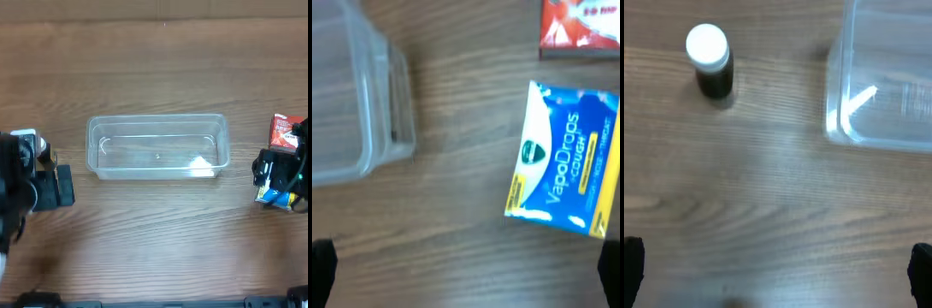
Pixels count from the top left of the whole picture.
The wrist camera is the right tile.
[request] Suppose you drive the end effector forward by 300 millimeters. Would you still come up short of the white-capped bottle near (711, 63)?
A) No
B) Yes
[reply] A
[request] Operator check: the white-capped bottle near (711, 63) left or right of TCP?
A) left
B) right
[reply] A
